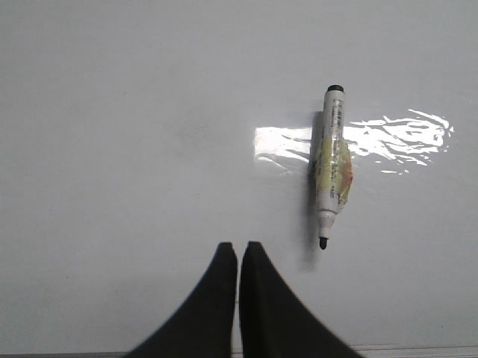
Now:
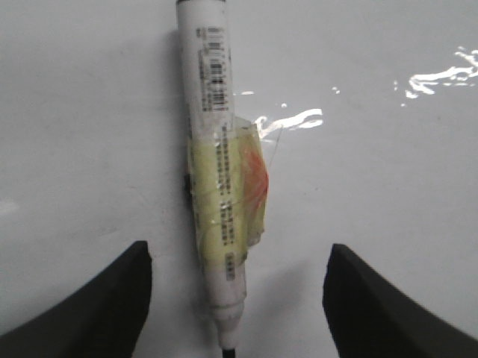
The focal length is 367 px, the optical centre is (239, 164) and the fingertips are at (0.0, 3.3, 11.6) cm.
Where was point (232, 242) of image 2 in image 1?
[335, 181]
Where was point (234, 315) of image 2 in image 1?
[331, 217]
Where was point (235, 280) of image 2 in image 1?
[334, 198]
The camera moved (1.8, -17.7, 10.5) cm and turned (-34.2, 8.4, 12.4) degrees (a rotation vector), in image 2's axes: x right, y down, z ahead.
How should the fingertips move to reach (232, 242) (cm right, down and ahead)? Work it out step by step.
Match in image 1: (335, 181)
Lens distortion: small
Corrected for the turn = (335, 181) rotated by (34.2, -8.4, -12.4) degrees = (265, -77)
Disparity in y = -77 − 242 = -319 px
Pixels from centre = -77 − 164 = -241 px
Depth = (focal length × move down − pixels from centre × move ahead) / disparity = (367 × (-17.7) − (-241) × 10.5) / (-319) = (-6495.9 − (-2530.5)) / (-319) = -3965.4 / (-319) = 12.4 cm
Right of the camera = (x − centre x) × depth / focal length = (232 − 239) × 12.4 / 367 = -0.2 cm
Down from the camera = (y − centre y) × depth / focal length = (242 − 164) × 12.4 / 367 = 2.6 cm
Offset = (right, down, depth) − fingertips = (-0.2, 2.6, 12.4) − (0.0, 3.3, 11.6) = (-0.2, -0.7, 0.8) cm
Between the fingers? maybe
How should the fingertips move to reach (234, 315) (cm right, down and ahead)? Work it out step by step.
Match in image 1: (331, 217)
Lens distortion: small
Corrected for the turn = (331, 217) rotated by (34.2, -8.4, -12.4) degrees = (266, -30)
Disparity in y = -30 − 315 = -345 px
Pixels from centre = -30 − 164 = -194 px
Depth = (focal length × move down − pixels from centre × move ahead) / disparity = (367 × (-17.7) − (-194) × 10.5) / (-345) = (-6495.9 − (-2037)) / (-345) = -4458.9 / (-345) = 12.9 cm
Right of the camera = (x − centre x) × depth / focal length = (234 − 239) × 12.9 / 367 = -0.2 cm
Down from the camera = (y − centre y) × depth / focal length = (315 − 164) × 12.9 / 367 = 5.3 cm
Offset = (right, down, depth) − fingertips = (-0.2, 5.3, 12.9) − (0.0, 3.3, 11.6) = (-0.2, 2.0, 1.3) cm
Between the fingers? no
